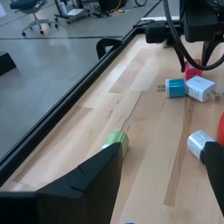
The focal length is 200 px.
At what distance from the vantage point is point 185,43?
54.6cm

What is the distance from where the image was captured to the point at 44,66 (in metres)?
2.818

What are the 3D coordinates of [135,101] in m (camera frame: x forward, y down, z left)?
(0.396, -0.021, -0.047)

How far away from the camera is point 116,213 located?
23.5 cm

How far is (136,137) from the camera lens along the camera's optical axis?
31.9cm

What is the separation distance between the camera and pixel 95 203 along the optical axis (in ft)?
0.219

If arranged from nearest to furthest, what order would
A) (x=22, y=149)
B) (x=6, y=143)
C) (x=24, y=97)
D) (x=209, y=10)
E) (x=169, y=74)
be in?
(x=209, y=10)
(x=22, y=149)
(x=169, y=74)
(x=6, y=143)
(x=24, y=97)

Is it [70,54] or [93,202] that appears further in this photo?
[70,54]

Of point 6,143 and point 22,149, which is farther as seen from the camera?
point 6,143

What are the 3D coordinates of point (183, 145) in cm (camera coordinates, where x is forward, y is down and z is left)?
(28.3, 4.9, -10.6)

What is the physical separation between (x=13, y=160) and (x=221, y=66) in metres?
0.437

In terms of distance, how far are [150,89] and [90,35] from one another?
10.682 feet

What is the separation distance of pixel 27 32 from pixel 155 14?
2462 millimetres

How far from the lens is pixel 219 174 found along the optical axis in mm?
81

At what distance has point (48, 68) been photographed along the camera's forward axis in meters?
2.725

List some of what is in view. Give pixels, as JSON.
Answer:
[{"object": "pink block", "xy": [192, 65]}]

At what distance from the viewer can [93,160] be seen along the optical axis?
0.082 m

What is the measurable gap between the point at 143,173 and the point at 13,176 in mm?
192
